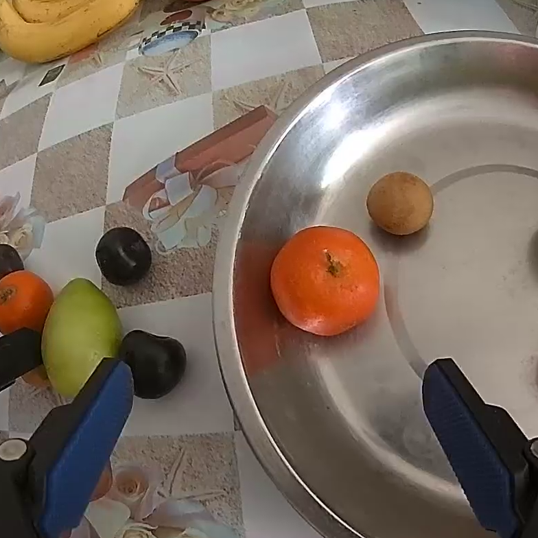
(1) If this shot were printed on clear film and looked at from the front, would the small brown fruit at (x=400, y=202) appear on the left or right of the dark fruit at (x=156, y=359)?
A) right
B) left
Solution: A)
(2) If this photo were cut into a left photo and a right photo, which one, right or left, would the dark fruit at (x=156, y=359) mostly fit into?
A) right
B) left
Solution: B)
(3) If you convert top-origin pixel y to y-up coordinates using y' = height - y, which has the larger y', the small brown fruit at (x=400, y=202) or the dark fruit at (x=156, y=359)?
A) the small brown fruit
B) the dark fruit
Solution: A)
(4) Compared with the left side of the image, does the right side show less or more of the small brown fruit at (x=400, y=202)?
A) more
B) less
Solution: A)
